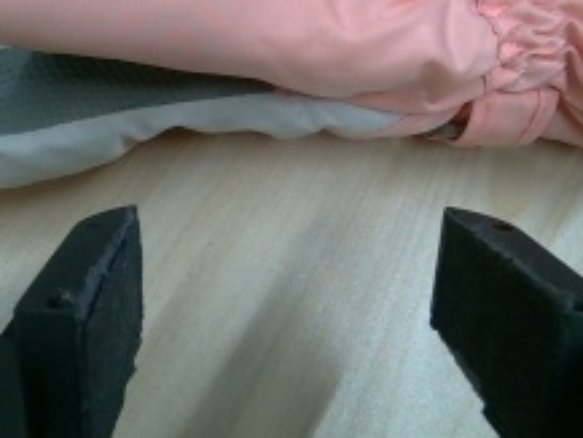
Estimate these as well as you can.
(1) Quick one: pixel (280, 261) or pixel (106, 345), which is farther out from the camera? Answer in a sentence.
Solution: Between pixel (106, 345) and pixel (280, 261), the one lying at greater depth is pixel (280, 261).
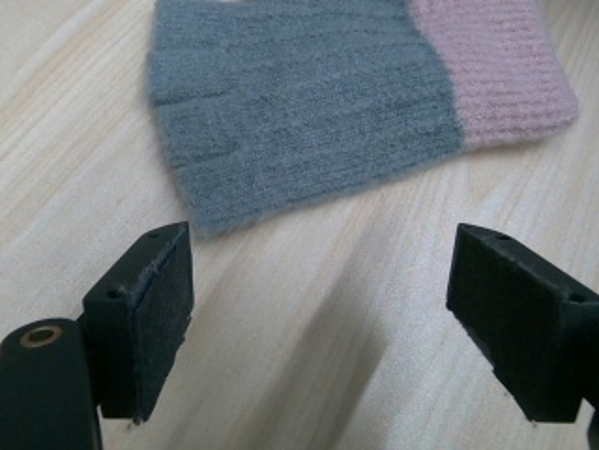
(2) Quick one: pixel (126, 254) or pixel (176, 199), which is farther out from the camera? Answer in a sentence.
Solution: Between pixel (176, 199) and pixel (126, 254), the one lying at greater depth is pixel (176, 199).
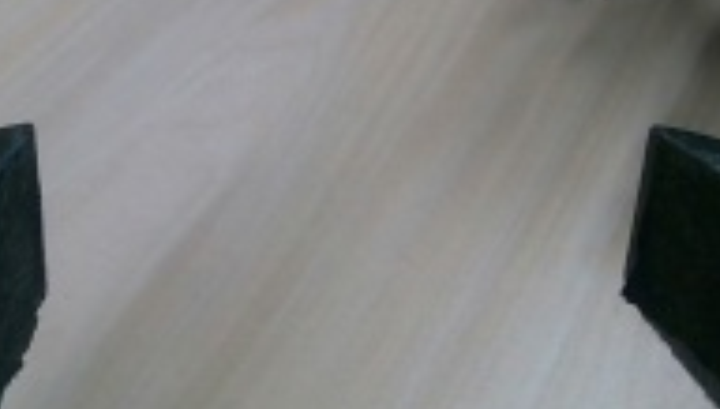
(3) Quick one: pixel (125, 320) or pixel (549, 69), which is farther out from the camera? Answer in a sentence.
Solution: Between pixel (549, 69) and pixel (125, 320), the one lying at greater depth is pixel (549, 69).
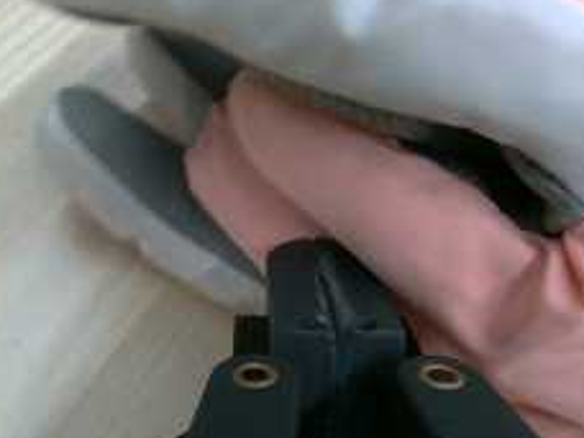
(4) Quick one: pixel (575, 229) or pixel (57, 73), which is farther out from the camera? Answer in a sentence.
Solution: Between pixel (57, 73) and pixel (575, 229), the one lying at greater depth is pixel (57, 73).
